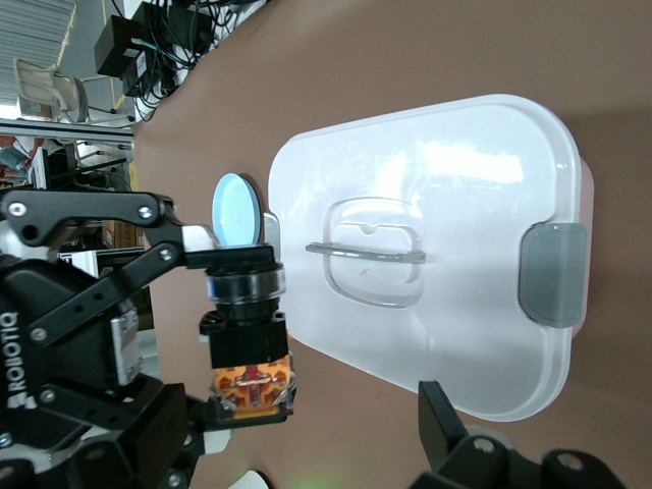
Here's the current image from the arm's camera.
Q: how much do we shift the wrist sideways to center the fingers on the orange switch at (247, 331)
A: 25 millimetres to the left, approximately.
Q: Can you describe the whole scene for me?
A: A white plastic container with a grey clip sits on a brown tabletop, with a light blue round item beside it. Black robot gripper parts come in from the left and the bottom, near an orange see-through piece with a black top. Beyond the table there are tangled cables, black boxes and an office chair.
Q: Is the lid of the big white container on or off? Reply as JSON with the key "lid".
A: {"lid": "on"}
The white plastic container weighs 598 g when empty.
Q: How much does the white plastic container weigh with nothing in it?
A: 598 g
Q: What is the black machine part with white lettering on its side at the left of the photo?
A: It is part of a robot gripper, marked with the brand name ROBOTIQ.
